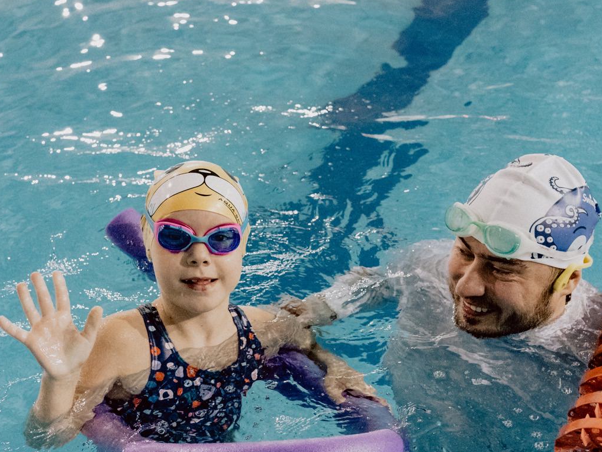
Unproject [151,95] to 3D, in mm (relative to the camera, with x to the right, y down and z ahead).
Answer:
(-1069, -929, 6413)

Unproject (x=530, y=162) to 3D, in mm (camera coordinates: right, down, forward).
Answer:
(769, -210, 3019)

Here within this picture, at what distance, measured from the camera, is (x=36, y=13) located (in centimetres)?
745

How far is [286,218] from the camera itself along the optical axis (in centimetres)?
526

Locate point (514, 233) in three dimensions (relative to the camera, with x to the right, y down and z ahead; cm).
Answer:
(66, 3, 279)

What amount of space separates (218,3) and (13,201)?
313 centimetres

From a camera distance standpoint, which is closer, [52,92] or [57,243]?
[57,243]

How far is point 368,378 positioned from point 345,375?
0.83 meters

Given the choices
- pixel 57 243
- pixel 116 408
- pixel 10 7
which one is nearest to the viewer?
pixel 116 408

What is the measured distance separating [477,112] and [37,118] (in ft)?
10.0

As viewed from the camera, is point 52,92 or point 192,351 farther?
point 52,92

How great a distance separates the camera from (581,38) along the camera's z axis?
23.6ft

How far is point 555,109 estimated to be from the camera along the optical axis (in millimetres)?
6335

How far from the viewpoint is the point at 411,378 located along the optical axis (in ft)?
10.4

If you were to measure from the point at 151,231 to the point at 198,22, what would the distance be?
4.63 meters

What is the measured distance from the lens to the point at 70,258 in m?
4.88

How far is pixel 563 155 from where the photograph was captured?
589 cm

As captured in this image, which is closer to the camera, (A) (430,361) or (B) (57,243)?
(A) (430,361)

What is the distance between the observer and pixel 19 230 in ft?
16.7

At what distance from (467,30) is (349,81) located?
1.36 meters

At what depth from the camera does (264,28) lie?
288 inches

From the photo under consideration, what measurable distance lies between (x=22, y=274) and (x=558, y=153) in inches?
135

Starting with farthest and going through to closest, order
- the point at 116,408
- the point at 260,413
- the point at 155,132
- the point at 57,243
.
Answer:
the point at 155,132
the point at 57,243
the point at 260,413
the point at 116,408
